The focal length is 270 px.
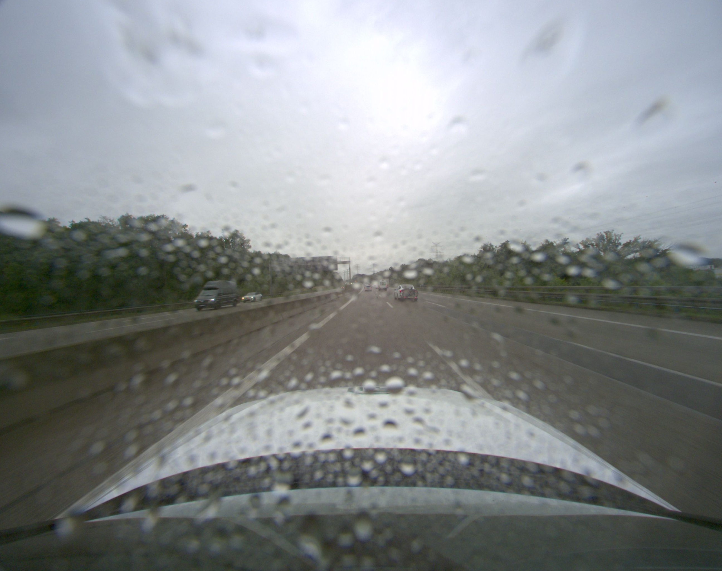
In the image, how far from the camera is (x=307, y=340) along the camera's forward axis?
25.3ft

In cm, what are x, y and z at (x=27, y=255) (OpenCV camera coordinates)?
(-9536, -795, 7607)

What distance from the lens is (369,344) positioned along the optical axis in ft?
23.3

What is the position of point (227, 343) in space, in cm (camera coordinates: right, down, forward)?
(-395, 168, 772)

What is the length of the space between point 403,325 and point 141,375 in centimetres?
768

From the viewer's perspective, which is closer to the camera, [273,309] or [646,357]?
[646,357]

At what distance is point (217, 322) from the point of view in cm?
766

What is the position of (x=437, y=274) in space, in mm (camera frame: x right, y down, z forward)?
(20780, -2764, 78200)

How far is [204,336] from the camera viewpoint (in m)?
6.98

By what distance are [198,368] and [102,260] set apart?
94043 millimetres

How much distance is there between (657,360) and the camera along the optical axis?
16.8ft

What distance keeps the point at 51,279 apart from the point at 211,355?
379 feet

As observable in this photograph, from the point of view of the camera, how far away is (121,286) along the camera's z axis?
7149cm

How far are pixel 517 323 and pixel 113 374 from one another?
11.2 meters

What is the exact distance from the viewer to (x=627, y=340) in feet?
22.7

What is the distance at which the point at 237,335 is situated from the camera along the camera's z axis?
8410 mm

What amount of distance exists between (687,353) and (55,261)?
11996 cm

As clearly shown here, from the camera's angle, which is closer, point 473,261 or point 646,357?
point 646,357

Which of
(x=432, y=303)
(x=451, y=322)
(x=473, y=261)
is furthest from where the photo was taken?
(x=473, y=261)

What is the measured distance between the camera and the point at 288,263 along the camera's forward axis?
212ft

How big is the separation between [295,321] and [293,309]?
124 inches

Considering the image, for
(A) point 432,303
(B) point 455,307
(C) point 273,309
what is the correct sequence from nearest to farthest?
(C) point 273,309
(B) point 455,307
(A) point 432,303

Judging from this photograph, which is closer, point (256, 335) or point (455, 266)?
point (256, 335)
